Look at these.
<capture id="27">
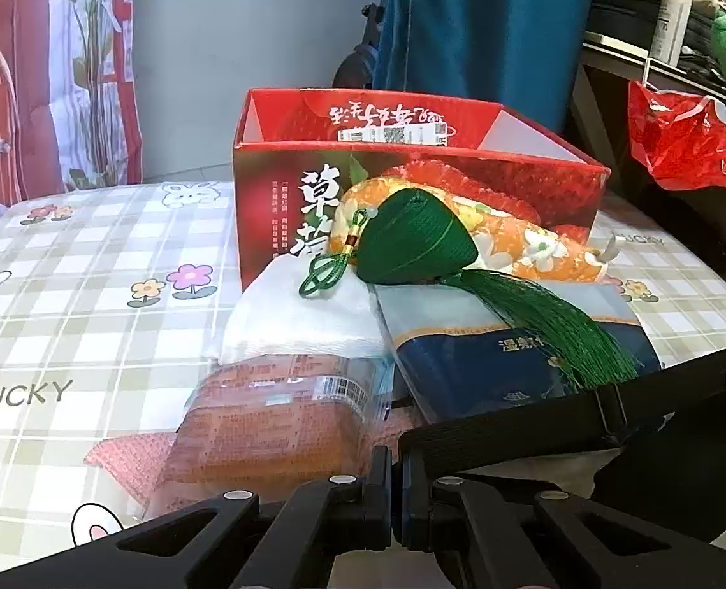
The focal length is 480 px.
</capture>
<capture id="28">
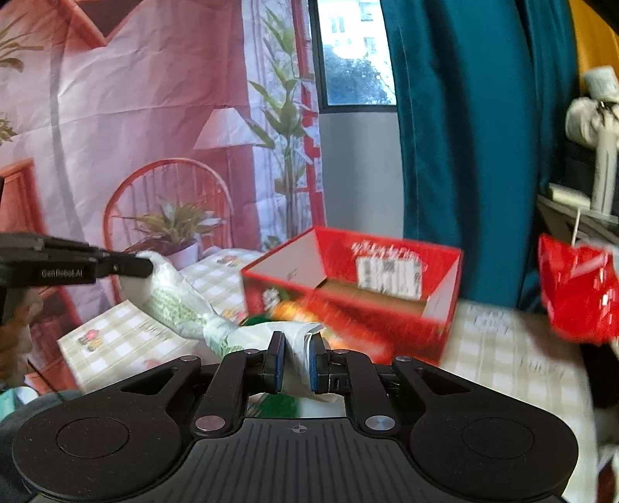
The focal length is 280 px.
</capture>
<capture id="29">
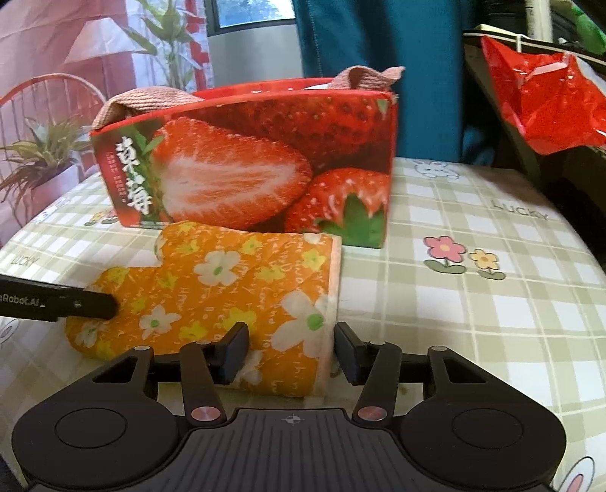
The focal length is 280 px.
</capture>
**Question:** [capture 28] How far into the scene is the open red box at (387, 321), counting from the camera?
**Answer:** 12.4 in

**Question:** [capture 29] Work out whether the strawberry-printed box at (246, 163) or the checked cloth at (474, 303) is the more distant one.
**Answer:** the strawberry-printed box

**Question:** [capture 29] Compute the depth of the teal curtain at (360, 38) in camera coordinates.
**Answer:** 13.4 in

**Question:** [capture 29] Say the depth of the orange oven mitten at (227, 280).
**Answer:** 7.7 in

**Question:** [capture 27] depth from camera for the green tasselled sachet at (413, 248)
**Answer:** 10.4 in

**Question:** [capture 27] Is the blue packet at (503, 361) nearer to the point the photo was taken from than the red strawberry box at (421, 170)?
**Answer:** yes

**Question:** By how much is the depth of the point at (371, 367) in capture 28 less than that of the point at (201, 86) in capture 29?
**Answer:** 30.3 in

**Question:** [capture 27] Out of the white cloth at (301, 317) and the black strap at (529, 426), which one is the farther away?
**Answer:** the white cloth

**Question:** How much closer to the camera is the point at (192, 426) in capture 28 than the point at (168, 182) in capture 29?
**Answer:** 7.4 in

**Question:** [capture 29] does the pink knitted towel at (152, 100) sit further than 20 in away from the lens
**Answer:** no

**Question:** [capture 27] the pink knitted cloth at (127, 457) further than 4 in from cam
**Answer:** yes

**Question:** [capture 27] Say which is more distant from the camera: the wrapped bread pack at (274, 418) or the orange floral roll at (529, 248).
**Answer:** the orange floral roll

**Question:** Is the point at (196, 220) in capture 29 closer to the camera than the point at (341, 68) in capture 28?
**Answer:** yes

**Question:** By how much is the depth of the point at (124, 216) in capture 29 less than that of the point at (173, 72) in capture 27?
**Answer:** 57.8 in

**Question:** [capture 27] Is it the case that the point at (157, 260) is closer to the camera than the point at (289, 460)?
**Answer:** no

